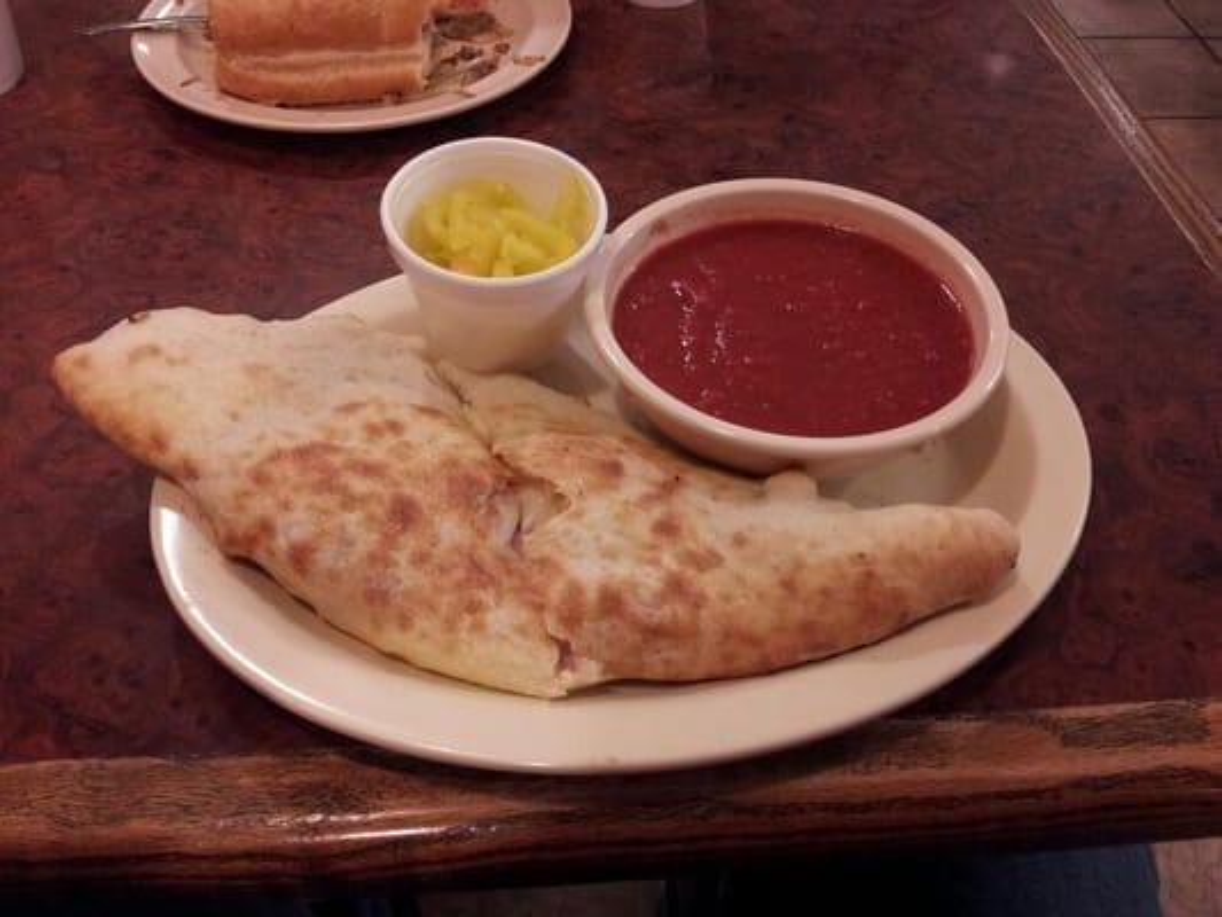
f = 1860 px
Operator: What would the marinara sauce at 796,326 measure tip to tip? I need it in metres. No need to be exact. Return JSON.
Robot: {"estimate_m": 0.12}
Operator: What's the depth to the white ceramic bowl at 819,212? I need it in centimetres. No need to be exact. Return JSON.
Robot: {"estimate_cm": 68}
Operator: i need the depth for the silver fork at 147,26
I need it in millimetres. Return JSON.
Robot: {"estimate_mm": 866}
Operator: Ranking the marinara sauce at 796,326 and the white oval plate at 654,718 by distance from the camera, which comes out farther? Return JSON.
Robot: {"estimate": "marinara sauce"}
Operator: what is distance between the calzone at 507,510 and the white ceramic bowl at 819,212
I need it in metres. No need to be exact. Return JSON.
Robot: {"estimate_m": 0.18}
